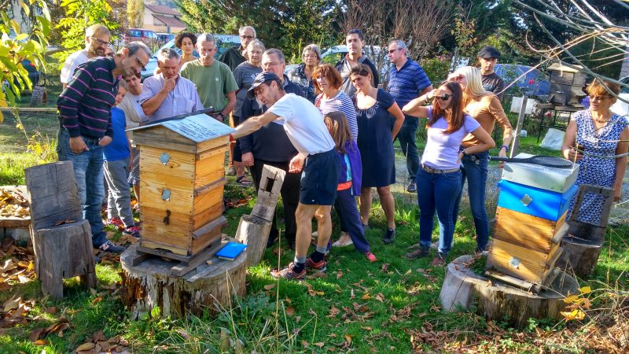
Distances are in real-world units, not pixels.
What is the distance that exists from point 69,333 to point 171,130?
1.88 meters

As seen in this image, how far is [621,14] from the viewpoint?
773 inches

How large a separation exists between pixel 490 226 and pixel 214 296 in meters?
3.91

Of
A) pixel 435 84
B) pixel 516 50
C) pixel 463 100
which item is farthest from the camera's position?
pixel 516 50

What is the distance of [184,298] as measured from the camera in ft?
12.9

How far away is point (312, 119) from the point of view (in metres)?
4.59

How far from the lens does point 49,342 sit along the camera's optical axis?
12.4 feet

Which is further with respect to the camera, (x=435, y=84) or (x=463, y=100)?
(x=435, y=84)

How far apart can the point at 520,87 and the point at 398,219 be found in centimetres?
883

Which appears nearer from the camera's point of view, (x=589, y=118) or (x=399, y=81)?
(x=589, y=118)

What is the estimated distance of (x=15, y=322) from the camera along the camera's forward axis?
3996 mm

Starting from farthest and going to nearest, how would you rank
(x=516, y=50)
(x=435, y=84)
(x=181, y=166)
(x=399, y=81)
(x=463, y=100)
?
(x=516, y=50), (x=435, y=84), (x=399, y=81), (x=463, y=100), (x=181, y=166)

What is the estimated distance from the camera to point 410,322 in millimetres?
4324

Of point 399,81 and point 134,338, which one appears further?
point 399,81

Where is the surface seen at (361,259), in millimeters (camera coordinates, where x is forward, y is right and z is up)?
(5535, 535, -948)

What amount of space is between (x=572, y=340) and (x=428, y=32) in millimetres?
12130

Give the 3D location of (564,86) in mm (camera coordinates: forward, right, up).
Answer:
(12141, 6261, 2258)

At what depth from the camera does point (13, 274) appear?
4730 millimetres

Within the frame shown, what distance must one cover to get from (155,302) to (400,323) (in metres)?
2.12

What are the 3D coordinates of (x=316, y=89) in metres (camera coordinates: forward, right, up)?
(5.91, 0.02, 1.07)

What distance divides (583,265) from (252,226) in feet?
11.6

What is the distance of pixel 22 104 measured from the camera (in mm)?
13273

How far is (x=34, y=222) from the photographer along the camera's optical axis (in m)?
4.44
